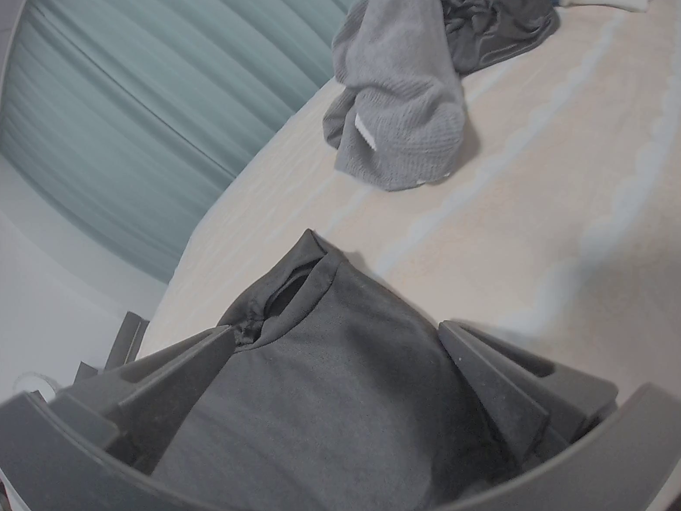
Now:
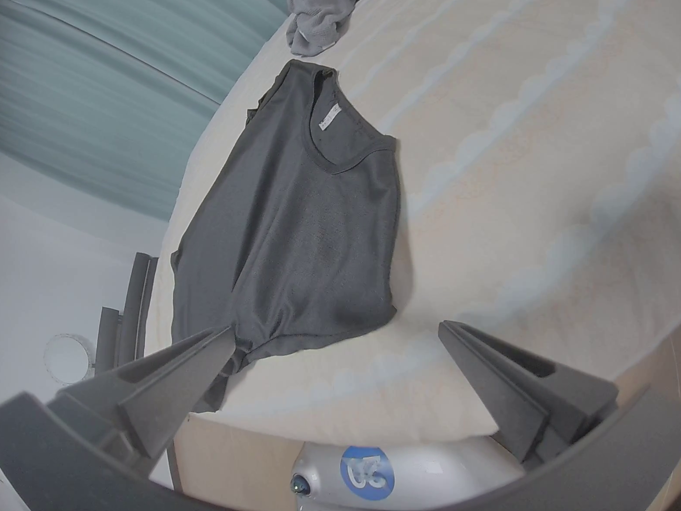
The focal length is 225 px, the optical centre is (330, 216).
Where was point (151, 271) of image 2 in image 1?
[141, 333]
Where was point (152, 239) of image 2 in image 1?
[146, 301]
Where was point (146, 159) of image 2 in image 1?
[150, 218]
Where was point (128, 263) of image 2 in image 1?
[117, 318]
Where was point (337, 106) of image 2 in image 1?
out of view
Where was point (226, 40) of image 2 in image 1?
[248, 107]
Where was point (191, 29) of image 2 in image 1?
[212, 89]
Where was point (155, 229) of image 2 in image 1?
[151, 290]
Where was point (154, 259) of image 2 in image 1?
[145, 322]
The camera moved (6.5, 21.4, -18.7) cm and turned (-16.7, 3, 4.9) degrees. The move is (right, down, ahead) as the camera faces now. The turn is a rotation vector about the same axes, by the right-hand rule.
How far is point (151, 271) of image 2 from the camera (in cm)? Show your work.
Same point in image 1: (141, 333)
Lens distortion: too large to triangulate
Depth ≈ 190.0 cm
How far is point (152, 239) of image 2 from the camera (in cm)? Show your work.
Same point in image 1: (146, 301)
Lens distortion: too large to triangulate
Depth ≈ 206.6 cm
